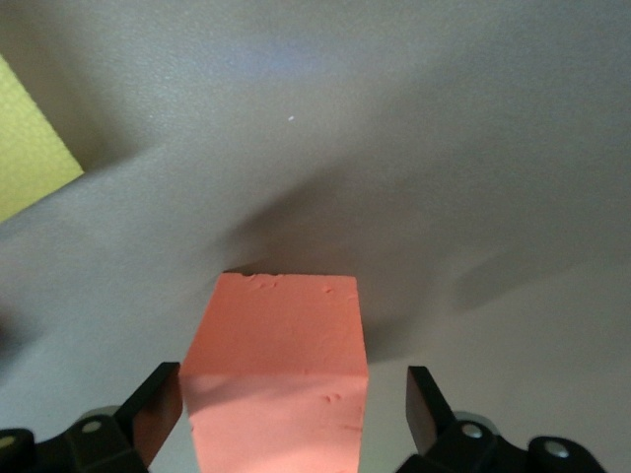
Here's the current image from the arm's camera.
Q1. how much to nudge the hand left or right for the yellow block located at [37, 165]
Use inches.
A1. left 3.4 in

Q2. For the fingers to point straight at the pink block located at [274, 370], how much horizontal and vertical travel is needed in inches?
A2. left 0.2 in, up 0.9 in

